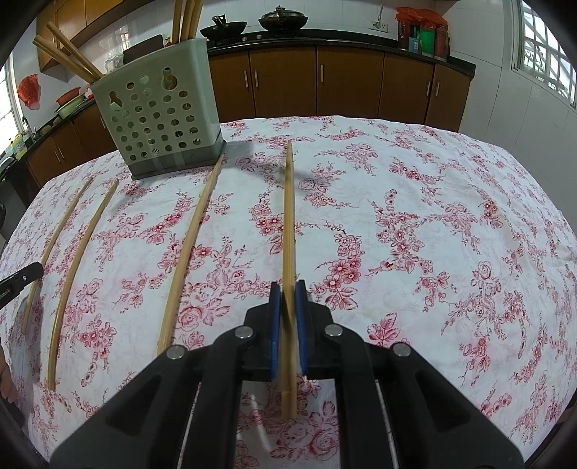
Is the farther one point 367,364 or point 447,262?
point 447,262

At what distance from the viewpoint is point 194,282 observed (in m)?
0.14

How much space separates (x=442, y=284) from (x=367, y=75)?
4.576 feet

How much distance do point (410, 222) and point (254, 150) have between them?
0.616ft

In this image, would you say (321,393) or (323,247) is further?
(323,247)

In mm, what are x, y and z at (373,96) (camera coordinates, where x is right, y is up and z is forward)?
(549, 879, 1126)

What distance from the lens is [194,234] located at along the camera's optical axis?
16.5 centimetres

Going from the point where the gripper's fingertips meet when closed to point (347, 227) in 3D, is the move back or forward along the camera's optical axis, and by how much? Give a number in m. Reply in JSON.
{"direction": "forward", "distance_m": 0.035}

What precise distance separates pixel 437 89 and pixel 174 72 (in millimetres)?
1646

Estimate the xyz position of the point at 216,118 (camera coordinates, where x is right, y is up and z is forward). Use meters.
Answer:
(-0.082, 0.137, 0.223)

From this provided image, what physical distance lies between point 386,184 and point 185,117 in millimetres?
214

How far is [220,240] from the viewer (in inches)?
6.36

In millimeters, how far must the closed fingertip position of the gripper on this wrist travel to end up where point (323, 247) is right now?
45

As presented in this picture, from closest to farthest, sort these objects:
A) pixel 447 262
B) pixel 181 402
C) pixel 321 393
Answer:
1. pixel 181 402
2. pixel 321 393
3. pixel 447 262

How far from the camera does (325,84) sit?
3.567 feet

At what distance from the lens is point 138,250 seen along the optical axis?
6.24 inches

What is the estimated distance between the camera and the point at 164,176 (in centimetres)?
22.9

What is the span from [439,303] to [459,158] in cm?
26.7

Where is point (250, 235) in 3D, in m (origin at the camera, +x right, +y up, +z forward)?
(-0.027, 0.000, 0.164)

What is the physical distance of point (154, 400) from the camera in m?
0.04

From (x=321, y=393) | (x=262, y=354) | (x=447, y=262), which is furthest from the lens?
(x=447, y=262)

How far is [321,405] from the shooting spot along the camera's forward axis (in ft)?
0.29

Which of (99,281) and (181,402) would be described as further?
(99,281)

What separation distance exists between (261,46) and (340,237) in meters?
1.29

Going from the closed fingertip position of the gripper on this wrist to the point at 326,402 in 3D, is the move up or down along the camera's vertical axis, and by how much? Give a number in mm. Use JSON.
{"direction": "down", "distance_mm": 49}

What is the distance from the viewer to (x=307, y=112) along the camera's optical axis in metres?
1.24

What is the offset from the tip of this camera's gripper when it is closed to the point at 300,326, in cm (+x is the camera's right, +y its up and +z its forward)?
(0.4, -0.1, -4.4)
